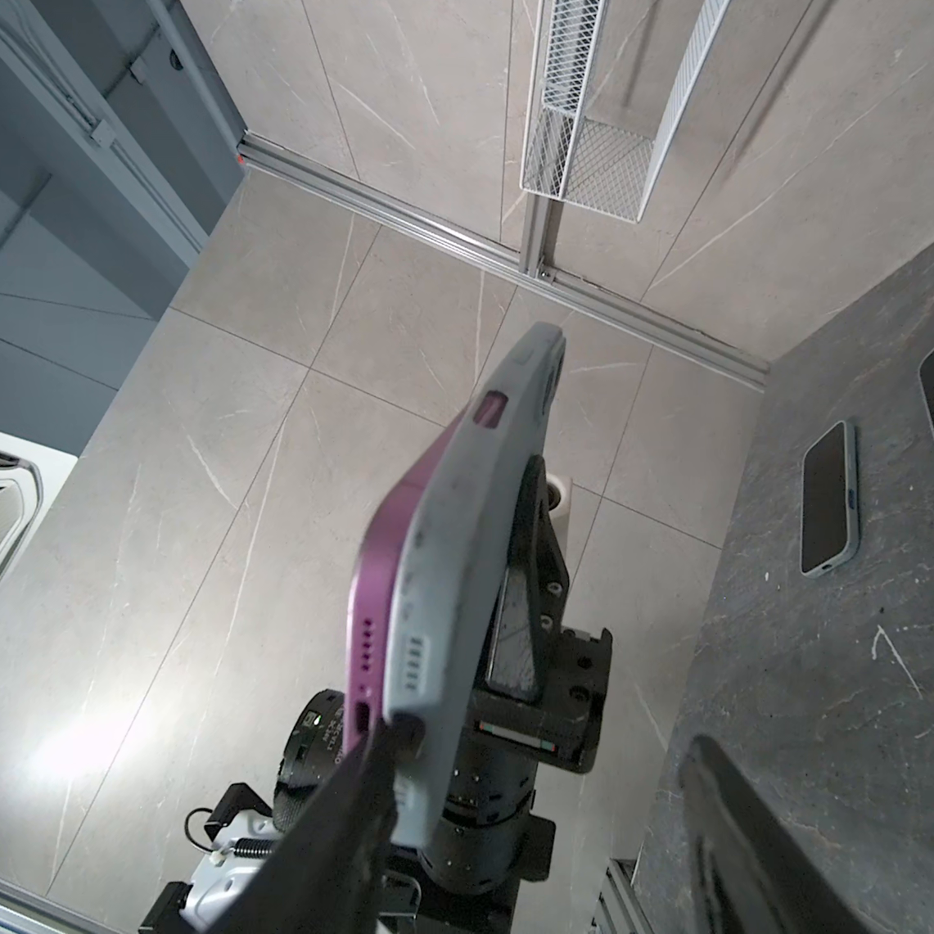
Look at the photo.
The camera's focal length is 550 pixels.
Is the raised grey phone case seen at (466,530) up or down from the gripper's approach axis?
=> up
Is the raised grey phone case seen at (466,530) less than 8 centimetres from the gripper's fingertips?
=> yes
